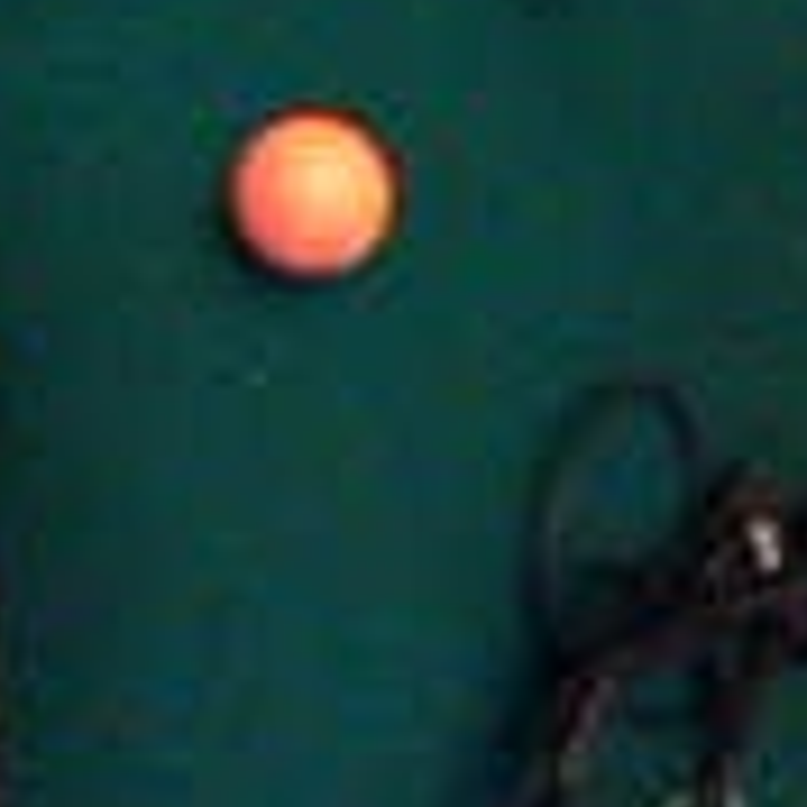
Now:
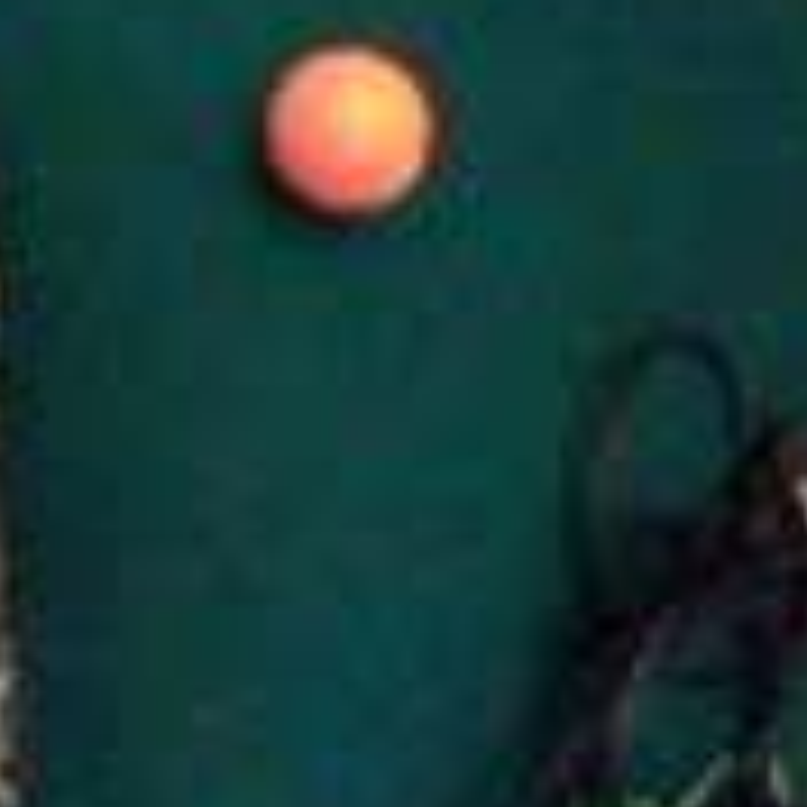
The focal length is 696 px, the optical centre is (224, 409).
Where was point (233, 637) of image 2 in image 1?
[198, 677]
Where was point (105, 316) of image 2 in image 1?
[79, 371]
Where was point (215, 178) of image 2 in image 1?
[184, 241]
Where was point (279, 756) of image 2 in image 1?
[242, 791]
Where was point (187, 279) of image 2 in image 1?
[158, 336]
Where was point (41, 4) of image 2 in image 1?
[23, 66]
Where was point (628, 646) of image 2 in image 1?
[581, 687]
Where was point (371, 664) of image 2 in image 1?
[331, 704]
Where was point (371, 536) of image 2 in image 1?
[331, 582]
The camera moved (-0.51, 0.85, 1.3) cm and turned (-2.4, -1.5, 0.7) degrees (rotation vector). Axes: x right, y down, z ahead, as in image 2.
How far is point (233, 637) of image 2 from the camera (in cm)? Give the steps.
Match in image 1: (198, 677)
Lens distortion: too large to triangulate
Depth by eye ≈ 24.5 cm
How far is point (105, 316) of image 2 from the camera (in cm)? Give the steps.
Match in image 1: (79, 371)
Lens distortion: small
Without the rotation = (79, 371) rotated by (2.4, 1.5, -0.7) degrees = (97, 344)
Shift in y = 344 − 316 = 28 px
Pixels from centre = 344 − 409 = -65 px
Depth = (focal length × move down − pixels from centre × move ahead) ÷ shift = (696 × 0.85 − (-65) × 1.3) ÷ 28 = (591.6 − (-84.5)) ÷ 28 = 676.1 ÷ 28 = 24.1 cm
